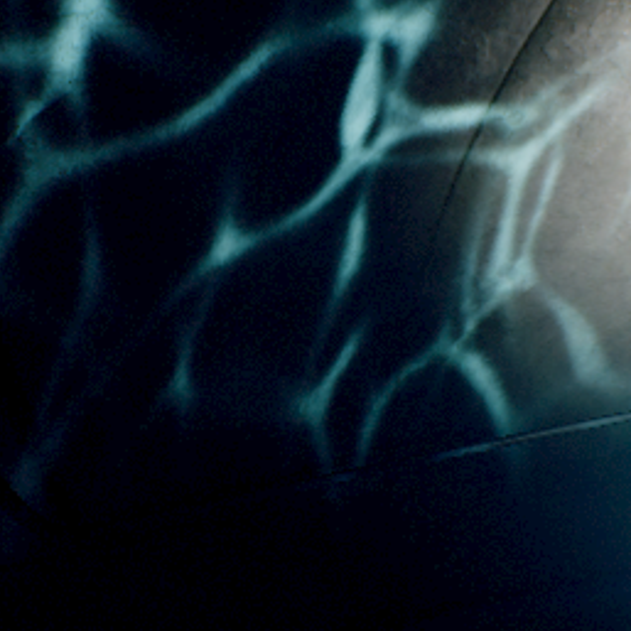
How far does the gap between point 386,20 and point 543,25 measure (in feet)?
1.85

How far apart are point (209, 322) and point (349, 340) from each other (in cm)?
66

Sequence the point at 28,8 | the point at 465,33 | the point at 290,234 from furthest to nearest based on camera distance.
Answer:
the point at 290,234, the point at 465,33, the point at 28,8

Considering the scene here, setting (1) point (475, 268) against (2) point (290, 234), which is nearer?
(2) point (290, 234)

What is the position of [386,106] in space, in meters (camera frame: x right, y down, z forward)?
(0.20, -0.62, 2.45)

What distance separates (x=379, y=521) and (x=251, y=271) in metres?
1.39

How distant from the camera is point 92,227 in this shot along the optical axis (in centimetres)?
215

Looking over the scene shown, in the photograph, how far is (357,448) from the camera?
324cm

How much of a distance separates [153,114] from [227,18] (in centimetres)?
30

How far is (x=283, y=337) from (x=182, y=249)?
0.59 m

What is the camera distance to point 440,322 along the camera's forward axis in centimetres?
326

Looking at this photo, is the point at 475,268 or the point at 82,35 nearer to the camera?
the point at 82,35

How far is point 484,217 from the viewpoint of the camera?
10.0 ft

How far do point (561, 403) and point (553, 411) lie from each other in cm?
5

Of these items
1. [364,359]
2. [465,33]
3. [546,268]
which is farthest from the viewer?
[546,268]

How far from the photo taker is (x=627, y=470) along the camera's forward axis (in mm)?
3954

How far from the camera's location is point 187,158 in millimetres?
2196

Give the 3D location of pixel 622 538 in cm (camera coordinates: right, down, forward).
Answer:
(149, 112, 395)

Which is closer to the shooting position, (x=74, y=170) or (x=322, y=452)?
(x=74, y=170)

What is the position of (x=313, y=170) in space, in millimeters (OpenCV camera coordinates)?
(-21, -437, 2480)

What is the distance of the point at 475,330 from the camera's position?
335cm

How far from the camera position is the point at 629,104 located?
2.90 meters

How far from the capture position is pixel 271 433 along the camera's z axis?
293cm
